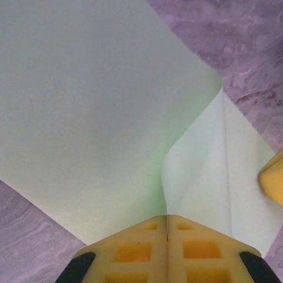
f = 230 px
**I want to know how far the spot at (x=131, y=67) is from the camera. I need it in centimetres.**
10.6 centimetres.

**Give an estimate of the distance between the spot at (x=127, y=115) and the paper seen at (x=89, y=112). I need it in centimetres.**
1.6 centimetres.

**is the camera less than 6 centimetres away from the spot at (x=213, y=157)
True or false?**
False.

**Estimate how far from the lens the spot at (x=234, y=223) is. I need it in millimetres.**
118 millimetres.

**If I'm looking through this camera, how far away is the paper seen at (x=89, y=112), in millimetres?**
99 millimetres.

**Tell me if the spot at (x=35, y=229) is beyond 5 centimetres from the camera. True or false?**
True.

